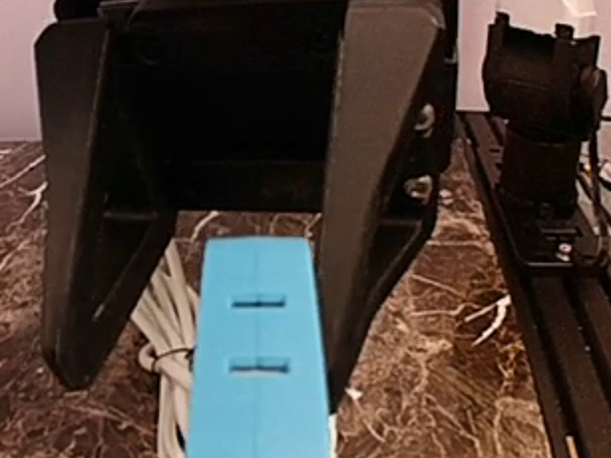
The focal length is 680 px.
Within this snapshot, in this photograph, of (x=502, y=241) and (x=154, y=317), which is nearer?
(x=154, y=317)

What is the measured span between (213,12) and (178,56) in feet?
0.049

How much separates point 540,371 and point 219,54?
0.296 metres

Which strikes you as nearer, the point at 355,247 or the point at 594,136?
the point at 355,247

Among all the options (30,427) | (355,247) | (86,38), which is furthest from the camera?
(30,427)

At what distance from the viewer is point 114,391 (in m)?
0.362

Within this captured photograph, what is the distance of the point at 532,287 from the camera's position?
44.5cm

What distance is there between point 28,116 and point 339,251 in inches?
29.37

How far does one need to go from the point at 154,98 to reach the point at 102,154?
0.031 meters

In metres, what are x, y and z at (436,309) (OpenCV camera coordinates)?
(0.084, 0.050, 0.427)

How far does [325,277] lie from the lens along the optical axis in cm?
11.7

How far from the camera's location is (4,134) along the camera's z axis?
30.82 inches

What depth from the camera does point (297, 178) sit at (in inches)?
7.00

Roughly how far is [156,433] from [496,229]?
0.989 ft

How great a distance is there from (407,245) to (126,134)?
0.070m

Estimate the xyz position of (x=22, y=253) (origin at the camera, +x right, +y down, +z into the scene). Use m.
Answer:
(-0.214, 0.019, 0.488)

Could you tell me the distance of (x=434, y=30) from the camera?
13.2 centimetres

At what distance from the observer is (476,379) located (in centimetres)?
36.9

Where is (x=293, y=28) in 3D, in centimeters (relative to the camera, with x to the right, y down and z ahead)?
(-0.2, -4.3, 14.4)

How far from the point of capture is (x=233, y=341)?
0.283 feet

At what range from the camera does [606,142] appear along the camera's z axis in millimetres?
653

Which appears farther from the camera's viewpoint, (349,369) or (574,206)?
(574,206)

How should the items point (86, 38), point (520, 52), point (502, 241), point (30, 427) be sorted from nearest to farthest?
point (86, 38), point (30, 427), point (520, 52), point (502, 241)
